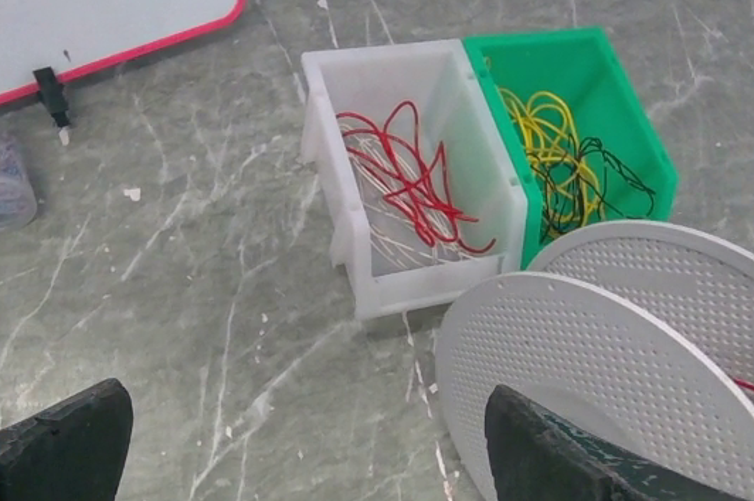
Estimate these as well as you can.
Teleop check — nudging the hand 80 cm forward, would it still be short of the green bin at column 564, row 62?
No.

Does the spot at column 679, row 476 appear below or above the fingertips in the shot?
Below.

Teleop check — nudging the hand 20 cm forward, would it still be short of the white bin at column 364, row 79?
Yes.

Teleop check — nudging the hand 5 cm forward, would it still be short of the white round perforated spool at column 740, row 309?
Yes.

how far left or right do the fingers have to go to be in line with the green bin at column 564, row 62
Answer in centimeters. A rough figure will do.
Right 19 cm.

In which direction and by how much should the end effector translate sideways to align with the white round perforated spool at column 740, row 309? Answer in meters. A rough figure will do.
Right 0.17 m.

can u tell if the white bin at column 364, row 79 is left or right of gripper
Right.

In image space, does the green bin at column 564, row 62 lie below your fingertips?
No.

